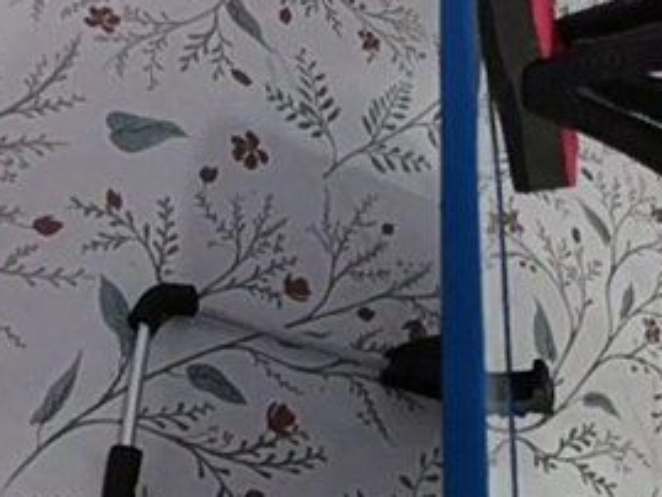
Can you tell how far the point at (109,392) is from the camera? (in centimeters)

Approximately 26.0cm.

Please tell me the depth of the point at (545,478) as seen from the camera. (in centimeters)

Approximately 34.1cm.

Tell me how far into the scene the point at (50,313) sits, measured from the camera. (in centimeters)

Approximately 26.1cm.

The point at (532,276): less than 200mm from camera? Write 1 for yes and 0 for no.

0

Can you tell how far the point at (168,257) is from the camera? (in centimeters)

Approximately 29.4cm.

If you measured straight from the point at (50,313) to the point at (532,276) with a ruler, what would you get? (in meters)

Approximately 0.230m.

